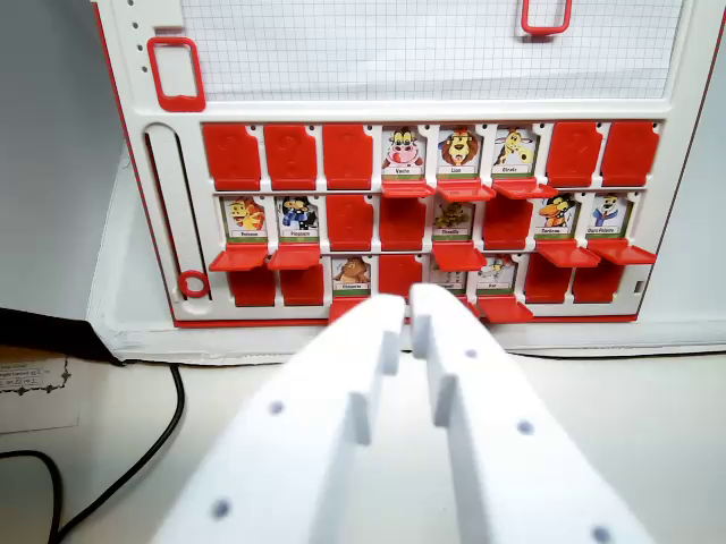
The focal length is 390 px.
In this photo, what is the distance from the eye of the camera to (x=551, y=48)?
0.204m

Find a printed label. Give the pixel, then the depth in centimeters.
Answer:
[32, 380], 26.9 centimeters

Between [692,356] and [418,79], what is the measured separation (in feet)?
0.920

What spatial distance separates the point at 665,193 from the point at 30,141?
0.374 meters

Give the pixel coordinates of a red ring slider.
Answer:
(193, 283)

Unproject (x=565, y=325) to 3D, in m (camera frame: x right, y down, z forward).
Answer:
(0.141, 0.048, 0.277)

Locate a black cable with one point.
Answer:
(170, 422)

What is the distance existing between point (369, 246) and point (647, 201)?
17.0 centimetres

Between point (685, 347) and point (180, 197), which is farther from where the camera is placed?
point (685, 347)

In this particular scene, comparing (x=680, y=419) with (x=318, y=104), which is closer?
(x=318, y=104)

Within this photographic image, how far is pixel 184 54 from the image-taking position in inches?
7.84

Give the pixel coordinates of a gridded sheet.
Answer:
(431, 45)

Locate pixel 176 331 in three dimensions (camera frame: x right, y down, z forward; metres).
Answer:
(-0.131, 0.052, 0.274)

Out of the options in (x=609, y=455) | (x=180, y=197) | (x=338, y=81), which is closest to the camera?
(x=338, y=81)

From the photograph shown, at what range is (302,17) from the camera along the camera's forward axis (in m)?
0.195

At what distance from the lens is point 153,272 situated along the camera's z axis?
0.290 meters

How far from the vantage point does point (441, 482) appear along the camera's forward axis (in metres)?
0.255

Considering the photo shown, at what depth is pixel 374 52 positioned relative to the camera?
203 millimetres

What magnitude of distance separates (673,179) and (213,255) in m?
0.279

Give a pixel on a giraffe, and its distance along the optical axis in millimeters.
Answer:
[514,150], 231 millimeters

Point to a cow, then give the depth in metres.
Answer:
(403, 150), 0.229 metres

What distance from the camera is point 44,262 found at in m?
0.239

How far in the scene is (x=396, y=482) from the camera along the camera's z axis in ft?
0.836
